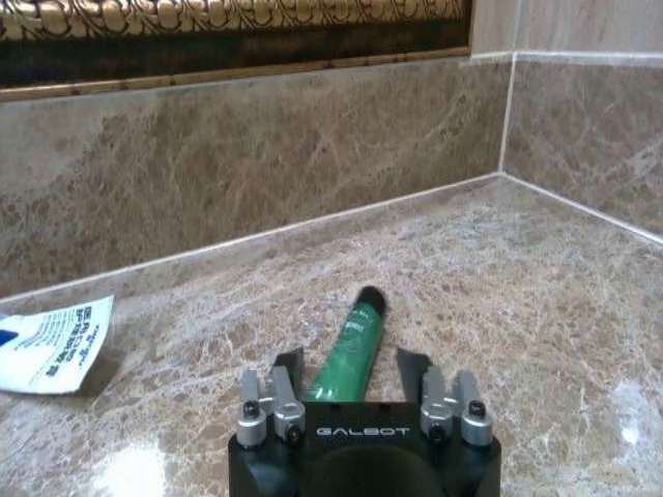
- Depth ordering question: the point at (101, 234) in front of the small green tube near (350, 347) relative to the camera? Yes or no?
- No.
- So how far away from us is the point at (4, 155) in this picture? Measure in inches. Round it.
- 11 in.
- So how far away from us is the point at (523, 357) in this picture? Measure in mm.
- 224 mm.
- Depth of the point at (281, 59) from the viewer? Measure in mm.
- 329 mm.
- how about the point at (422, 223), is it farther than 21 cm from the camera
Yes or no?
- Yes.
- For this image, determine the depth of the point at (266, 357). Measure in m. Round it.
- 0.24 m.
